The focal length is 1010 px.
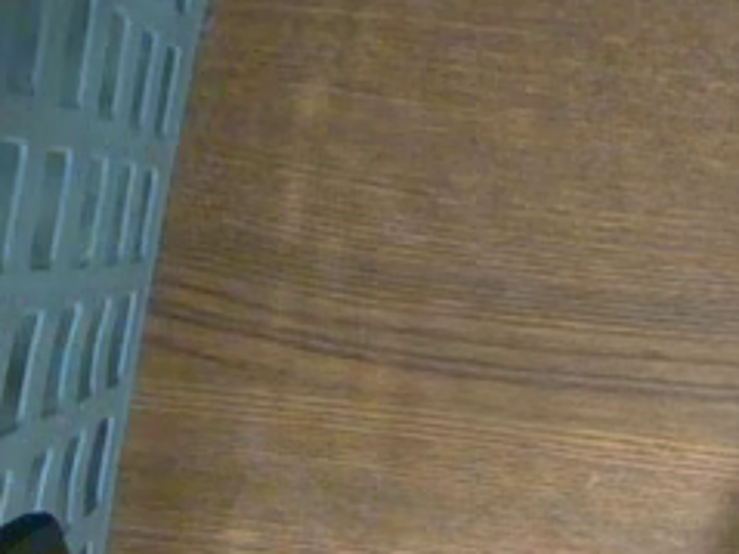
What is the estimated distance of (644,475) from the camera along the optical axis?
33.2 cm

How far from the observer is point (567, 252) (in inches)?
13.25

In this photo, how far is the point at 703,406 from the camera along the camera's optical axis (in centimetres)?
32.7

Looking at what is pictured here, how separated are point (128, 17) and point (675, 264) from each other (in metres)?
0.186

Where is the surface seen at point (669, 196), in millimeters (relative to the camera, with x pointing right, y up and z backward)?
(102, 27, -329)

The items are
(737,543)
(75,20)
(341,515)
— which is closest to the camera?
(75,20)

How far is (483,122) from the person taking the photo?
34.2cm

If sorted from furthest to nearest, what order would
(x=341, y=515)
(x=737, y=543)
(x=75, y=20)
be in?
1. (x=341, y=515)
2. (x=737, y=543)
3. (x=75, y=20)

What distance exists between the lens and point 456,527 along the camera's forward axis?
346mm

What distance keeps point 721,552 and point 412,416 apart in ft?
0.374

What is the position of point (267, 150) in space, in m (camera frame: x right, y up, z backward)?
(-0.033, 0.044, -0.358)

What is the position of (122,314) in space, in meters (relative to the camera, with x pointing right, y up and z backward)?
(-0.076, -0.011, -0.343)

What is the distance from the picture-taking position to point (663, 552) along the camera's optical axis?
331mm

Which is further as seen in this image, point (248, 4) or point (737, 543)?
point (248, 4)

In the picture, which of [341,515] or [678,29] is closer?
[678,29]

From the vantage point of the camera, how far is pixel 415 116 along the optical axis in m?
0.347

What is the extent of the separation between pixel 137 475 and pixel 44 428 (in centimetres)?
7.6

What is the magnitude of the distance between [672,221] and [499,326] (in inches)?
2.71

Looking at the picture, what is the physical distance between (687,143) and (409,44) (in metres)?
0.102

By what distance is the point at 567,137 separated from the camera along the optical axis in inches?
13.24

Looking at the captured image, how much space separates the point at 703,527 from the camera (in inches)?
12.92

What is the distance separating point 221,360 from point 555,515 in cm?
12.5

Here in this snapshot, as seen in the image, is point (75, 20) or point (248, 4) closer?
point (75, 20)
